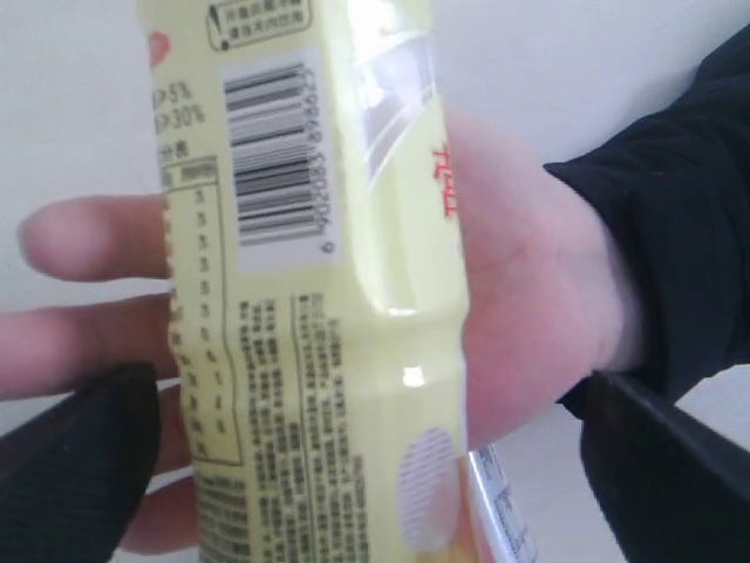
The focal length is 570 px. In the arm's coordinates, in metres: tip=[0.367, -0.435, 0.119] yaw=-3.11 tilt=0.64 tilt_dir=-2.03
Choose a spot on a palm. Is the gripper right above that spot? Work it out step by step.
Palm: at (527, 294)
Where the gripper would land: (380, 409)
Offset right in the image ≈ 0.033 m
Offset up in the image ≈ 0.025 m
Image right, in the arm's axes = (cos(yaw), sin(yaw)) = (cos(-3.11), sin(-3.11)) = (-1.000, -0.032)
Image up, in the arm's axes = (-sin(yaw), cos(yaw)) = (0.032, -1.000)
Move = offset right × image right + offset up × image up = 0.033 × (-1.000, -0.032) + 0.025 × (0.032, -1.000) = (-0.032, -0.026) m
Target = tip + move = (0.367, -0.435) + (-0.032, -0.026) = (0.335, -0.461) m
Length of the move = √((-0.032)² + (-0.026)²) = 0.041 m
Lined up (within 0.02 m)? 0.041 ≥ 0.02, so no
